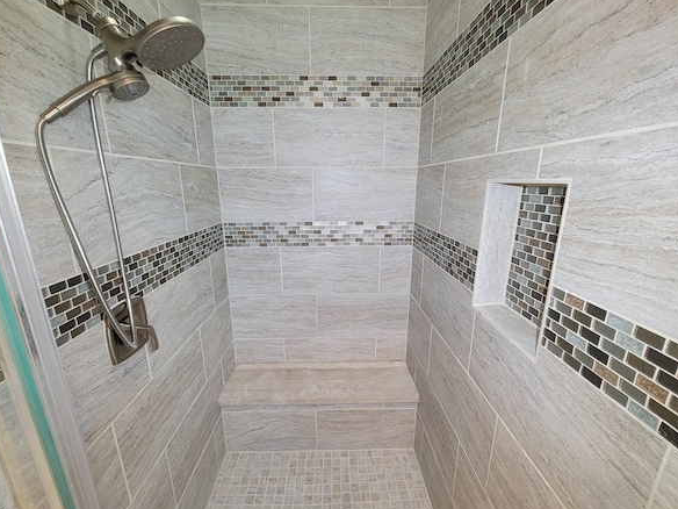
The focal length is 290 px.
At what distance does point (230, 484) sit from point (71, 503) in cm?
111

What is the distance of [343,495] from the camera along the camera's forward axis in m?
1.41

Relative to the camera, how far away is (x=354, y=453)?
163cm

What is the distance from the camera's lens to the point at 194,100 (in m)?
1.33

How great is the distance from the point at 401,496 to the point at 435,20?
221cm

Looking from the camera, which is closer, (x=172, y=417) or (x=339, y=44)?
(x=172, y=417)

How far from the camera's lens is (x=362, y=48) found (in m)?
1.46

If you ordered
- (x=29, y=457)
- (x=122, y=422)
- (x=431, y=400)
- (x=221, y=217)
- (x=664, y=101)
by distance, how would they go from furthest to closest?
1. (x=221, y=217)
2. (x=431, y=400)
3. (x=122, y=422)
4. (x=29, y=457)
5. (x=664, y=101)

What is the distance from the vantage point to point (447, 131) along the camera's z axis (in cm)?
120

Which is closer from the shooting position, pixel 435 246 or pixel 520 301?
pixel 520 301

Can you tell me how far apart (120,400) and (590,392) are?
1.13 meters

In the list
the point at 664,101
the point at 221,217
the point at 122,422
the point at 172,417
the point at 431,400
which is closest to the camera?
the point at 664,101

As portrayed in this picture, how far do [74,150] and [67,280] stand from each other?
1.01ft

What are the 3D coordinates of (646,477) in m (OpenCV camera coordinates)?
(0.46, 0.33, 0.43)

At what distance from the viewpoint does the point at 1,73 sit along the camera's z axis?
56cm

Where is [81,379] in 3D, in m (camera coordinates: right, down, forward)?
(-0.62, 0.30, 0.70)

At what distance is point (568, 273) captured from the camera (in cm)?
58

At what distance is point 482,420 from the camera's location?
90cm

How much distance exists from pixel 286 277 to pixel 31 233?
1.14 meters

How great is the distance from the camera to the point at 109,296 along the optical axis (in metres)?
0.80

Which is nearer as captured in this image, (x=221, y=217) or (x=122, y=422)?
(x=122, y=422)

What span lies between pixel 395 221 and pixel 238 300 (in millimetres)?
1009

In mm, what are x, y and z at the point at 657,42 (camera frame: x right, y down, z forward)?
(449, -297, 423)
